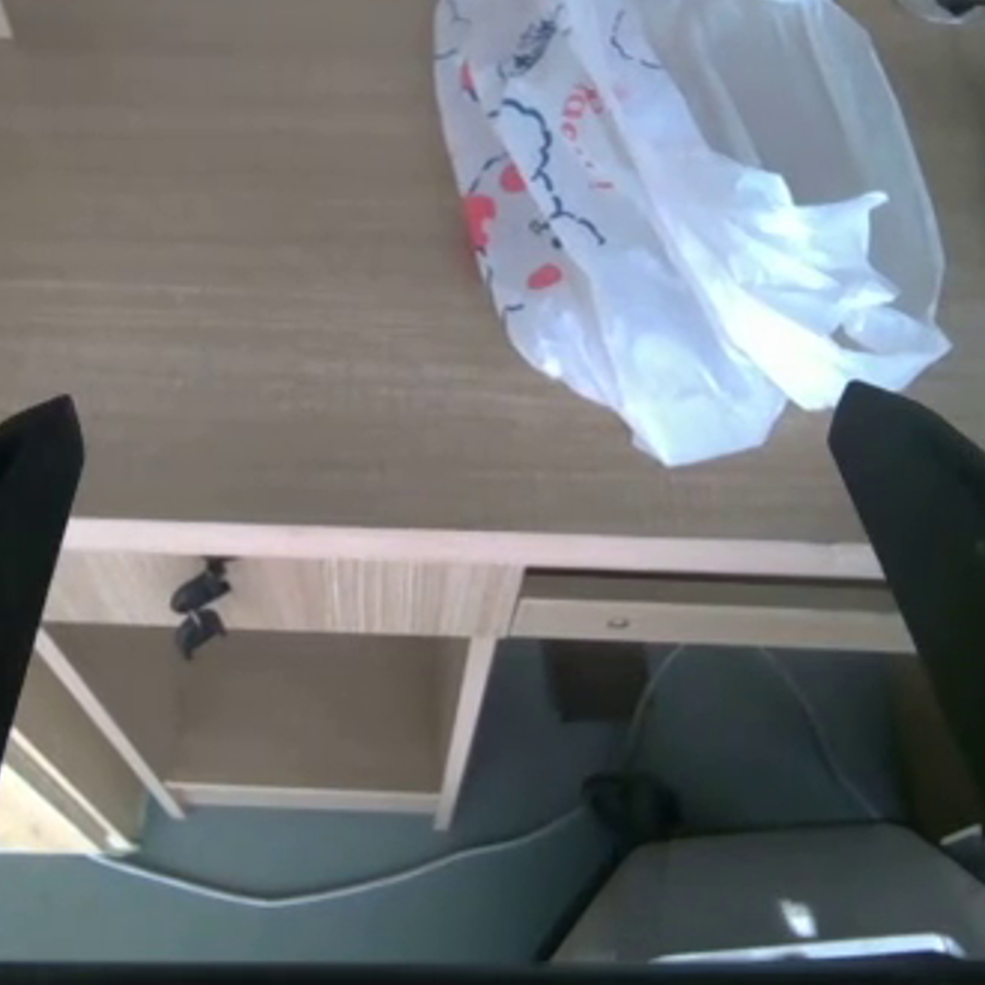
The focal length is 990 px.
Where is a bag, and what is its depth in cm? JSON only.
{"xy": [690, 177], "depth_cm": 34.8}
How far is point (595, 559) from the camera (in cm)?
41.4
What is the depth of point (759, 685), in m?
1.083
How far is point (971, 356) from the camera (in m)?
0.459
